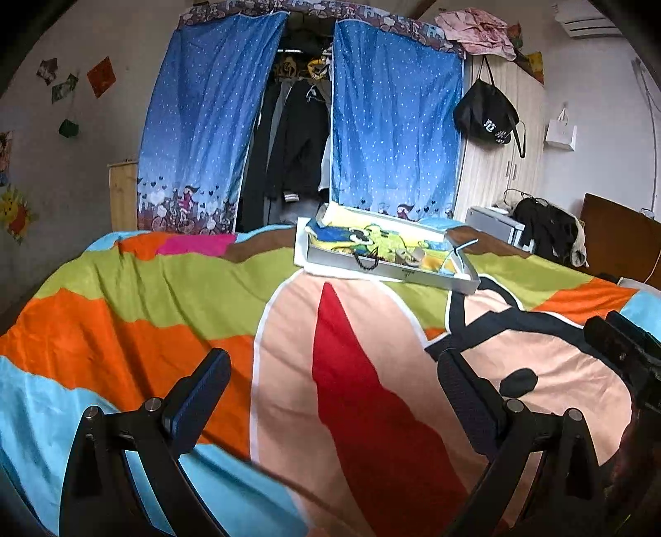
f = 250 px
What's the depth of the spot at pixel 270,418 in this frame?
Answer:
approx. 9.1 inches
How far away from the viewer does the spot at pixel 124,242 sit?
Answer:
approx. 20.6 inches
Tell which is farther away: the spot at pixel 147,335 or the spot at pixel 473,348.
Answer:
the spot at pixel 473,348
